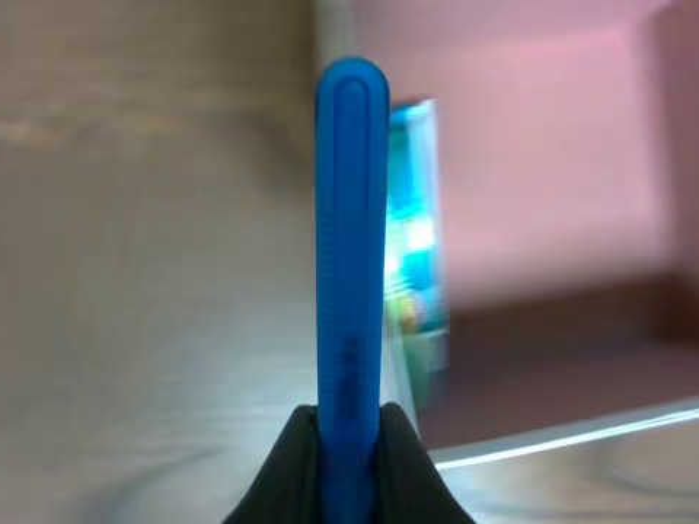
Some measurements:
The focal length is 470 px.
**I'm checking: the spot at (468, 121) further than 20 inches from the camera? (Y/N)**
N.

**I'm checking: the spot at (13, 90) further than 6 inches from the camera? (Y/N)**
Y.

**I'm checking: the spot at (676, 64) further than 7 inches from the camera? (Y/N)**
Y.

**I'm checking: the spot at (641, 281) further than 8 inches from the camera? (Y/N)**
Y.

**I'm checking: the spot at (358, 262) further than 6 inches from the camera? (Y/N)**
N.

